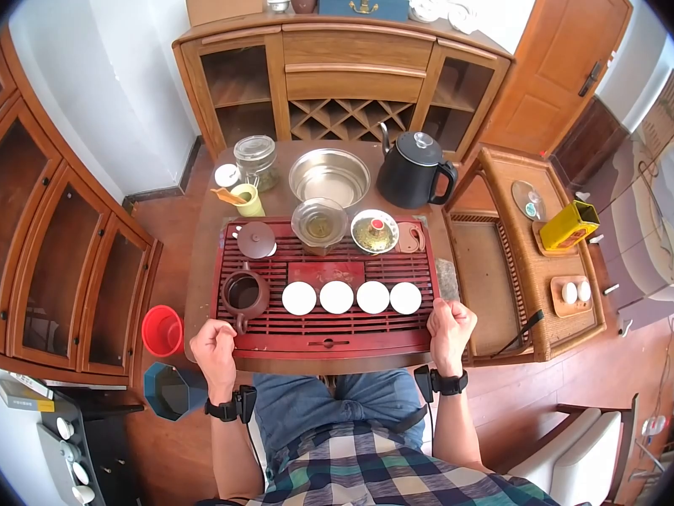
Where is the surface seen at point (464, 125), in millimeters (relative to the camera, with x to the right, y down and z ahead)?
(815, -807, 1370)

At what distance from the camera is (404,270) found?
485mm

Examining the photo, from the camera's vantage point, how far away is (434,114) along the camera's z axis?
1.476m

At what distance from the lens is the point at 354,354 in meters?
0.420

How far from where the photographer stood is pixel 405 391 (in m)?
0.512

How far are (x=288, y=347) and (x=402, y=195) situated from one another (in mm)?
413

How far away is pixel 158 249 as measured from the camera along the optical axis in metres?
1.067

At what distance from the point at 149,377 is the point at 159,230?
2.567 feet

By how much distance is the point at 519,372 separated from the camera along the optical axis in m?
0.975

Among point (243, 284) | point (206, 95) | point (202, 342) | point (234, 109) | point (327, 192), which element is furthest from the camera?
point (234, 109)

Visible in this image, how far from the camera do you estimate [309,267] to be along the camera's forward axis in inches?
18.79

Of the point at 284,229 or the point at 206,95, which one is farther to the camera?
the point at 206,95

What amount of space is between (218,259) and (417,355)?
437 mm

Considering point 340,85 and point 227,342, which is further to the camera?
point 340,85

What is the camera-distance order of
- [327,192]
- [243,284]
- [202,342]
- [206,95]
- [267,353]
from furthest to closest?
1. [206,95]
2. [327,192]
3. [243,284]
4. [267,353]
5. [202,342]

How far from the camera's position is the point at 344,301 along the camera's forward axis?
16.14 inches

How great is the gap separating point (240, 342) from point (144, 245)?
93.9cm

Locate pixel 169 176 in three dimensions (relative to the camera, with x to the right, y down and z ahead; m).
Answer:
(-0.875, -0.401, 1.116)

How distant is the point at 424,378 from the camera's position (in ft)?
1.281

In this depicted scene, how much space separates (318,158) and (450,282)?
384 mm

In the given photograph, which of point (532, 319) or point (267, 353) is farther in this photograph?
point (532, 319)

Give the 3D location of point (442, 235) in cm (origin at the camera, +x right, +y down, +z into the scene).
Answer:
(25.2, -4.1, 58.4)

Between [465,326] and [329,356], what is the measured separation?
0.227 meters
